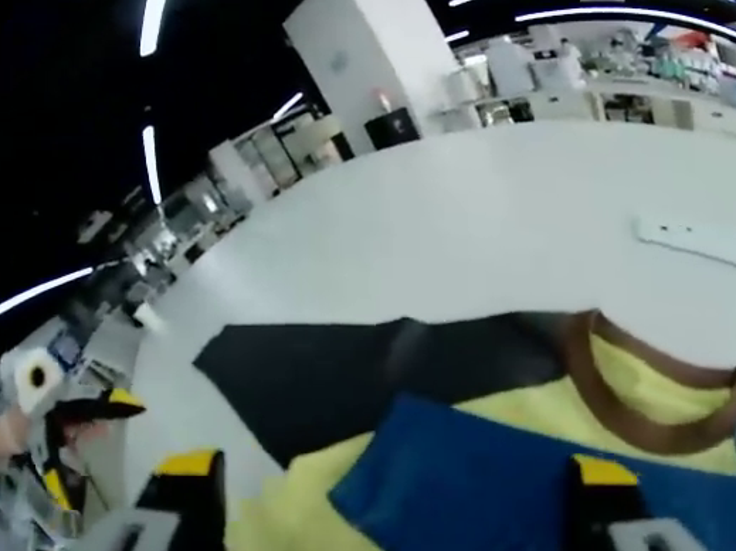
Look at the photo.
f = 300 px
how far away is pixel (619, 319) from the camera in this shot around 5.9 inches
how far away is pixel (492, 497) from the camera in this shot around 4.1 inches
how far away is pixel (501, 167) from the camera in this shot around 18.2 inches
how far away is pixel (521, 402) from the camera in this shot around 5.5 inches
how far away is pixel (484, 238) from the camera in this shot around 11.9 inches
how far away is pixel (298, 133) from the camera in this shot around 213.8 inches
